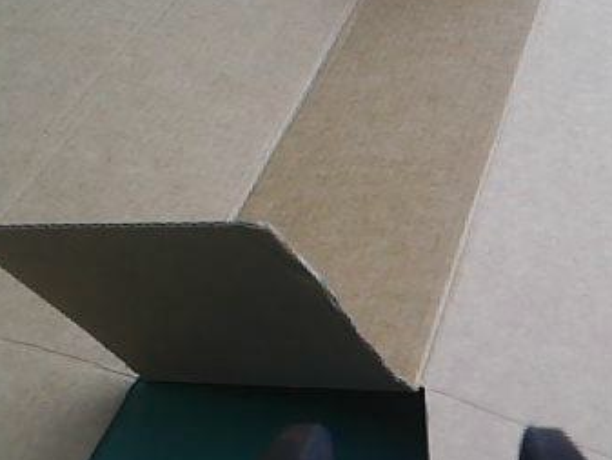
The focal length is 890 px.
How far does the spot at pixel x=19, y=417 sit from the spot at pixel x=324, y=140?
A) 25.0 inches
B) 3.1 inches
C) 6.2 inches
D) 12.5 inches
C
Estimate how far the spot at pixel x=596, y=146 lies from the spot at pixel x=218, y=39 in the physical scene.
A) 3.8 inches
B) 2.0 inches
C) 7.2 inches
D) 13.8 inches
C
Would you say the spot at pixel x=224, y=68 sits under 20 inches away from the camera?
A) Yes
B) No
A
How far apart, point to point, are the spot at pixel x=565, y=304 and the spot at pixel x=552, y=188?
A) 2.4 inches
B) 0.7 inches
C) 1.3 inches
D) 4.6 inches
A
